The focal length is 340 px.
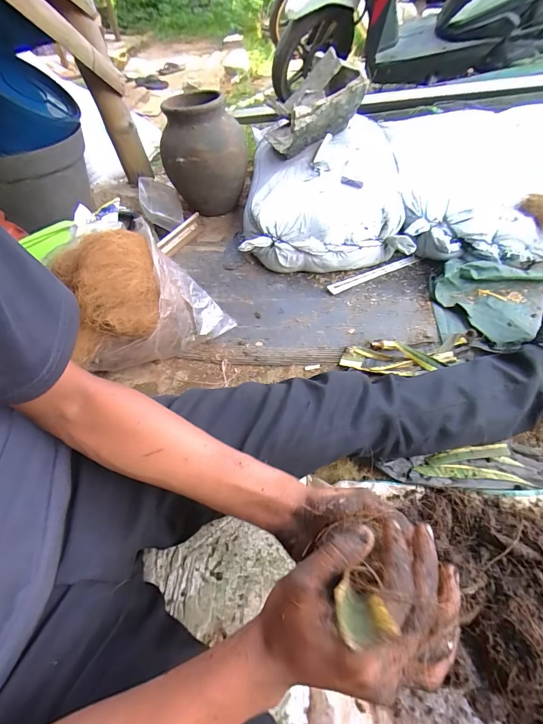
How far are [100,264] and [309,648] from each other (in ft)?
1.942

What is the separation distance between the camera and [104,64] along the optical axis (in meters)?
0.791

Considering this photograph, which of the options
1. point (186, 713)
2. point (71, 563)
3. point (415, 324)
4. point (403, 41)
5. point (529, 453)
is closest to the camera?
point (186, 713)

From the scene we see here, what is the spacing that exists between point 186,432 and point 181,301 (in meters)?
0.446

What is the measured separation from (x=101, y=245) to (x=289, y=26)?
2.095 meters

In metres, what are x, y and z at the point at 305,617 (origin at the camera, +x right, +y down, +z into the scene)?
(0.019, 0.148, 0.197)

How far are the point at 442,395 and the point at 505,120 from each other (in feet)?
3.577

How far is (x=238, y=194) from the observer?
3.709 feet

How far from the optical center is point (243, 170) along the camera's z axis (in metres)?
1.057

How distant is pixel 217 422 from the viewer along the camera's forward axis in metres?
0.407

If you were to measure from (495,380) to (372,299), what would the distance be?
0.340 metres

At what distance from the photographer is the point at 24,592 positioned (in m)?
0.260

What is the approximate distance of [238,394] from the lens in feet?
1.462

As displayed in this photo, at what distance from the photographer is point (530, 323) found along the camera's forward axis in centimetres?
72.8

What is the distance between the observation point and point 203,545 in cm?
41.7

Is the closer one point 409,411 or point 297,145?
point 409,411

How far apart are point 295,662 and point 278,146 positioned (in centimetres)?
111.9

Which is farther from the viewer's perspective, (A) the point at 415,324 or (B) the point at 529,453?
(A) the point at 415,324

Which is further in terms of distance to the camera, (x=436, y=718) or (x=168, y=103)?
(x=168, y=103)

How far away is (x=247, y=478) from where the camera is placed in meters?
0.308

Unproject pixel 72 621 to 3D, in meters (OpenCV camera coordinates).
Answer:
(-0.163, 0.213, 0.281)

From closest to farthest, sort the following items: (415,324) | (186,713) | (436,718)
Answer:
(186,713), (436,718), (415,324)

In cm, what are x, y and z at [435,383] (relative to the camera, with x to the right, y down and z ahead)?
(26.1, 3.5, 54.3)
